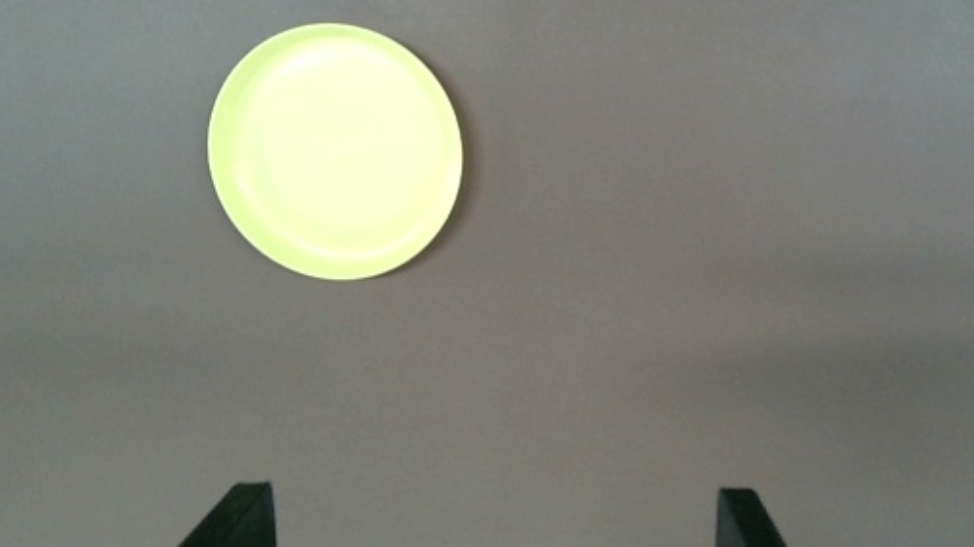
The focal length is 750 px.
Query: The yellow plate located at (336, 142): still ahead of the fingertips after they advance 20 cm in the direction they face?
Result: yes
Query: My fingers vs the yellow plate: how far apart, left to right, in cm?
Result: left by 14.5 cm
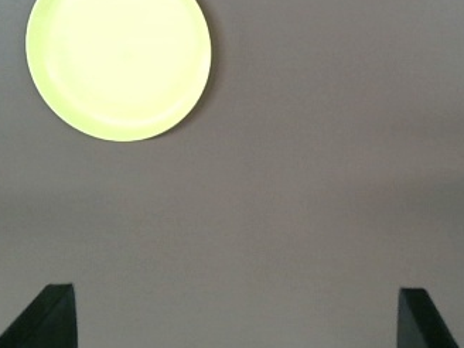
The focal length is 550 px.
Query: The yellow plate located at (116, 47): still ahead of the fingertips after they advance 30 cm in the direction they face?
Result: yes
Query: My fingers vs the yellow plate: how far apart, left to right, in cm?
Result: left by 15.0 cm
